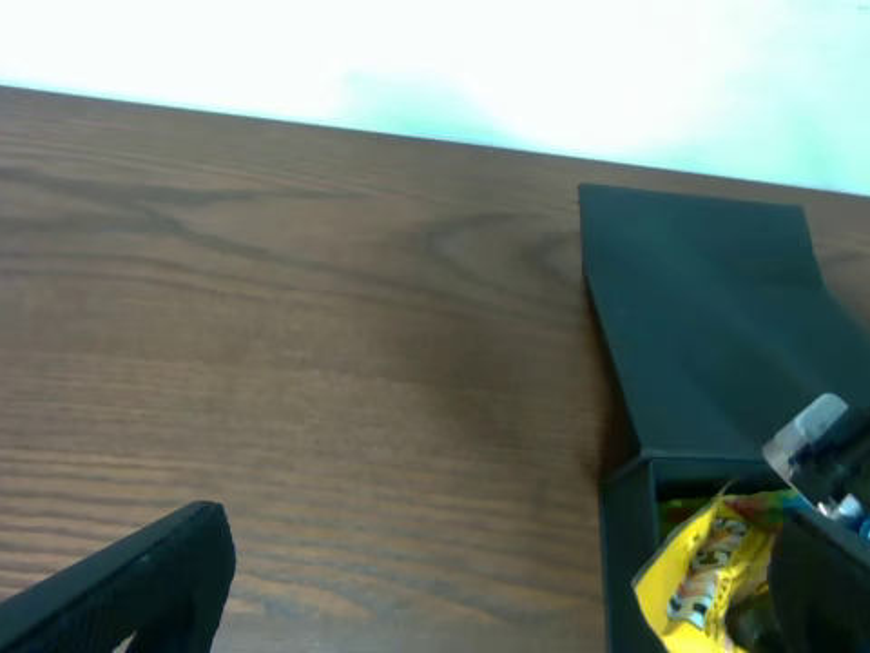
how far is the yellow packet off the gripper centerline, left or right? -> 4.1 inches right
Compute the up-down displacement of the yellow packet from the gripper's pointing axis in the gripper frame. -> 6.7 inches down
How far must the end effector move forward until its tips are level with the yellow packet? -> 5.6 inches
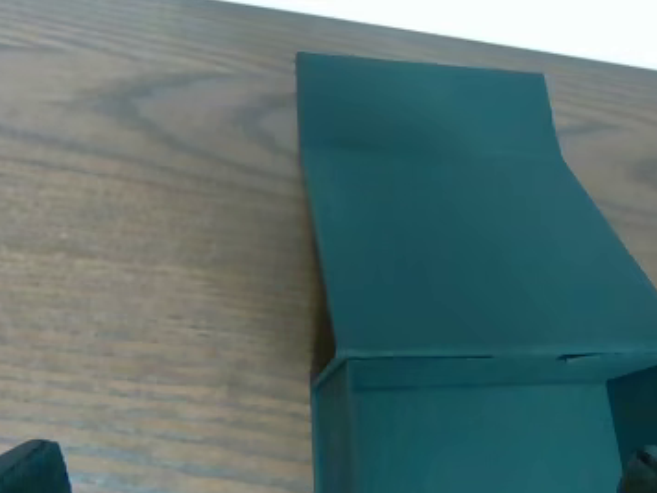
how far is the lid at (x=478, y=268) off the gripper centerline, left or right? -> 3.2 inches right
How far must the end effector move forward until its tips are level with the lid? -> 9.3 inches
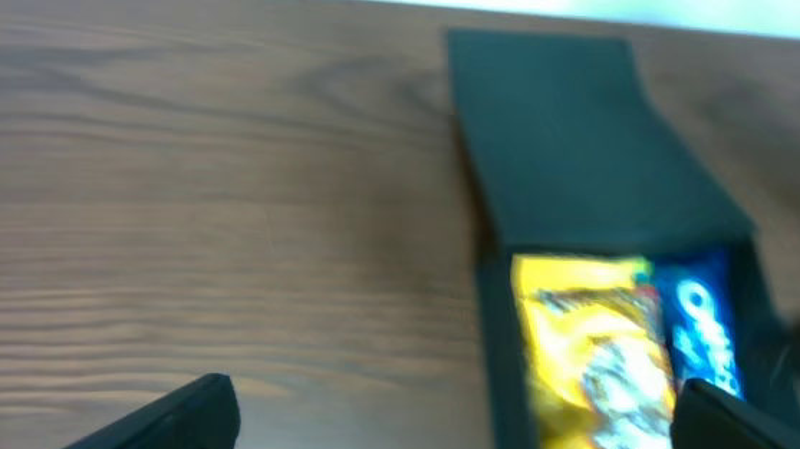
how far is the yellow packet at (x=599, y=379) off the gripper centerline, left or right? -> 3.6 inches right
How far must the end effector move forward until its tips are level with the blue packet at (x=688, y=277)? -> 9.3 inches
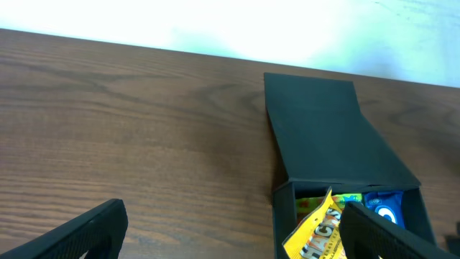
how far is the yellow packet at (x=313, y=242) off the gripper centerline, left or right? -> 3.9 inches right
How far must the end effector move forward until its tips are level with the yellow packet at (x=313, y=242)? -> 4.8 inches
